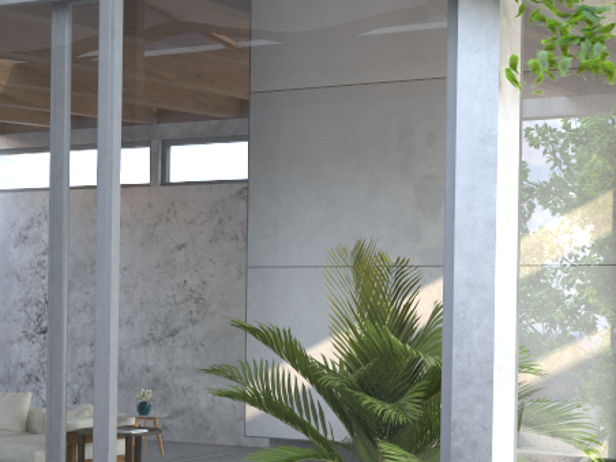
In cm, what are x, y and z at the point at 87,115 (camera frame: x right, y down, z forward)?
(-86, -45, 490)

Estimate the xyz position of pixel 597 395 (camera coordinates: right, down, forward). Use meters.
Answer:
(1.27, 0.72, 5.19)

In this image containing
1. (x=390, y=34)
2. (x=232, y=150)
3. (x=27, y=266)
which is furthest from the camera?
(x=27, y=266)

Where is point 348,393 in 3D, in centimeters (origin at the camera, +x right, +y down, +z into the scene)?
(14, 58, 433)

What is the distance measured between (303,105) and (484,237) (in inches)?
36.1

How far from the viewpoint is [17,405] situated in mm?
4978

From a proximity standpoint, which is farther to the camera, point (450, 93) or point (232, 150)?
point (232, 150)

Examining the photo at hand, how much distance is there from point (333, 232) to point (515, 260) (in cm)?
68

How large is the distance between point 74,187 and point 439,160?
1.54 metres

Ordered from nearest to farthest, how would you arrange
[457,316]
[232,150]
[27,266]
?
1. [457,316]
2. [232,150]
3. [27,266]

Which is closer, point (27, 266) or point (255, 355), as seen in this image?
point (255, 355)

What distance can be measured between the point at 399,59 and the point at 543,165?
2.35ft

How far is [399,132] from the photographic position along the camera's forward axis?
4.30m

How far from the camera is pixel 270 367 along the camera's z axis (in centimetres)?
449

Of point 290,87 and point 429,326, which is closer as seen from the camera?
point 429,326

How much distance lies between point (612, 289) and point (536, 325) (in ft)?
3.48

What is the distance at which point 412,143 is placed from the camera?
4274 millimetres

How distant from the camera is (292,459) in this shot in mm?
4420

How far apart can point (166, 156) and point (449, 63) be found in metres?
1.22

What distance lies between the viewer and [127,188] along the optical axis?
16.0 feet

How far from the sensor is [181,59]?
15.7 ft

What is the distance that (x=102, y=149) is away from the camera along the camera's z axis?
15.9 ft

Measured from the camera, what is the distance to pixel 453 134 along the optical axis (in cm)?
419
